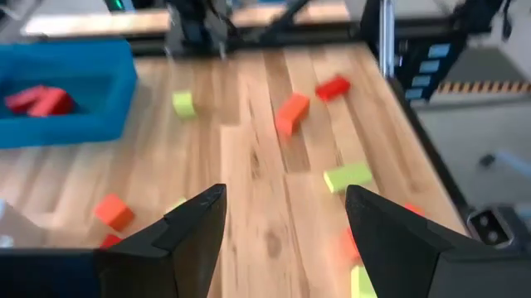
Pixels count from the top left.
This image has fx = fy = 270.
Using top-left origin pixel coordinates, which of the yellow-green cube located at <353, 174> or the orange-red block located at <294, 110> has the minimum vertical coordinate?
The orange-red block.
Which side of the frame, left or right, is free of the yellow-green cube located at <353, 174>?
Left.
